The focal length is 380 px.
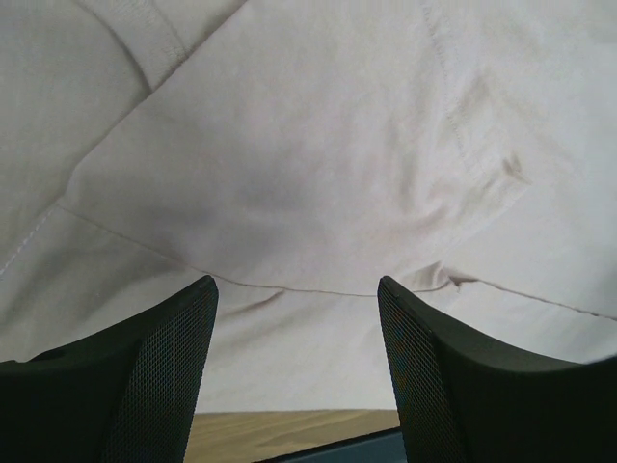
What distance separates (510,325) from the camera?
0.328 metres

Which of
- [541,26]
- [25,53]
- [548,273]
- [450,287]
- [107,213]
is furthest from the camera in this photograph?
[548,273]

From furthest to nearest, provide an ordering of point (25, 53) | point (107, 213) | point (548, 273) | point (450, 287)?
point (548, 273) → point (450, 287) → point (107, 213) → point (25, 53)

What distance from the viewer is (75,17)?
4.56 inches

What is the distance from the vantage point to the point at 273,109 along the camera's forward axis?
0.154 m

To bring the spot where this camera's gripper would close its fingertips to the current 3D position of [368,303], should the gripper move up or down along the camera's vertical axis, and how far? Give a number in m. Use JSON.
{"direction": "down", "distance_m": 0.023}

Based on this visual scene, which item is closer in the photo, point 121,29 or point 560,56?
point 121,29

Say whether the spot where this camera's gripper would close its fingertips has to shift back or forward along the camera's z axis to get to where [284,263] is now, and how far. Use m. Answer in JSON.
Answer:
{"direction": "forward", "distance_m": 0.044}

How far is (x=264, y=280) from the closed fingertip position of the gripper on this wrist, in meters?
0.048

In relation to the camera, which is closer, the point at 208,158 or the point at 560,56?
the point at 208,158

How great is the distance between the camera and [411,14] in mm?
161

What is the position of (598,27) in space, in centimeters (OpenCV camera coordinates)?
(16.1, -11.7, 20.9)

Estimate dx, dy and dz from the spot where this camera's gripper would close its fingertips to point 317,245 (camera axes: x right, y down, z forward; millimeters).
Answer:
(10, -14, 47)

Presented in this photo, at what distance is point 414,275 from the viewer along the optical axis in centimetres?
24.0

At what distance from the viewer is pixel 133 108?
0.438 ft

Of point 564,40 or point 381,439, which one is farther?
point 381,439

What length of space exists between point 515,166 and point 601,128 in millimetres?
78

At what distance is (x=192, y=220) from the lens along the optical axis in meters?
0.162

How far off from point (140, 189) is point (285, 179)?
6.1cm

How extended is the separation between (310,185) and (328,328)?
9.6 cm

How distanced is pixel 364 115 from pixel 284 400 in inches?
7.17

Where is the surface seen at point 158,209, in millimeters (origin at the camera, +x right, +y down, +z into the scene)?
(-62, -11, 154)

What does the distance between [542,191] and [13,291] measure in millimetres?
301

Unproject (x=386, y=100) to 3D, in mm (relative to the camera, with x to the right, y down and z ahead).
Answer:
(35, -63, 175)

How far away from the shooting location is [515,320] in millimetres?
327

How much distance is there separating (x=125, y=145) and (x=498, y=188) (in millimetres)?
211

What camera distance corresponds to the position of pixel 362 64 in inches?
6.36
